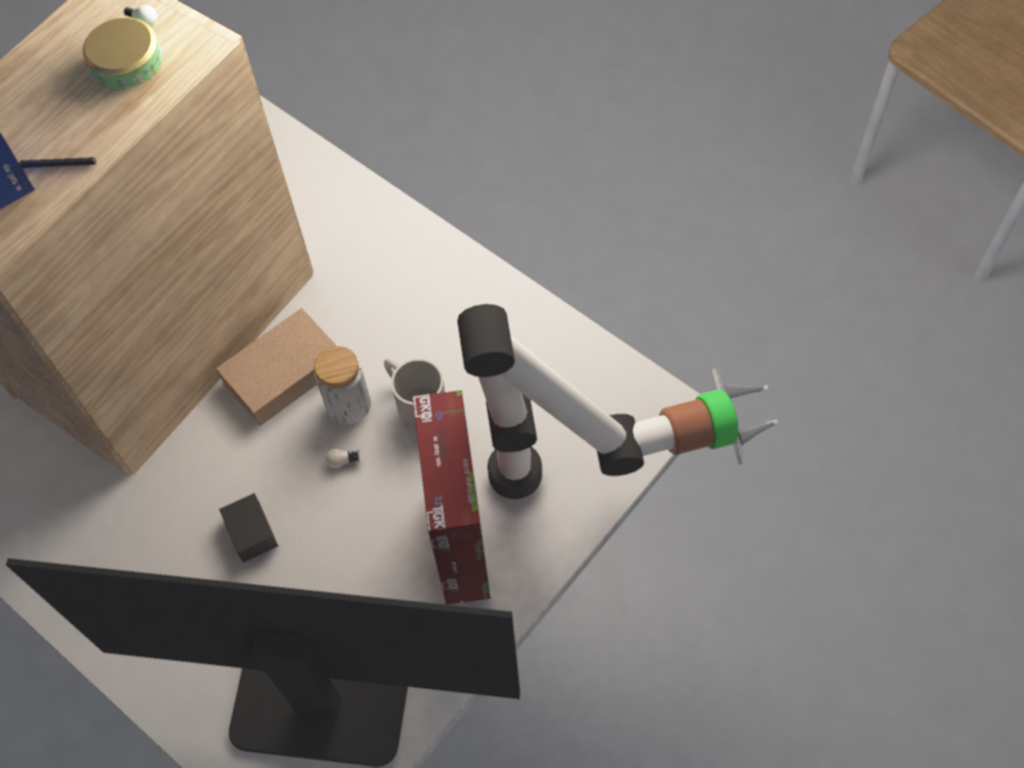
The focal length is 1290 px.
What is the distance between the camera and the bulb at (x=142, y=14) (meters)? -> 1.52
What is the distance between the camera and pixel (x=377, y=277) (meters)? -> 1.98
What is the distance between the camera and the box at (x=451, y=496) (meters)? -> 1.51
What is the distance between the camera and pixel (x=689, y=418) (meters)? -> 1.68
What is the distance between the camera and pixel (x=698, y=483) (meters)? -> 2.80
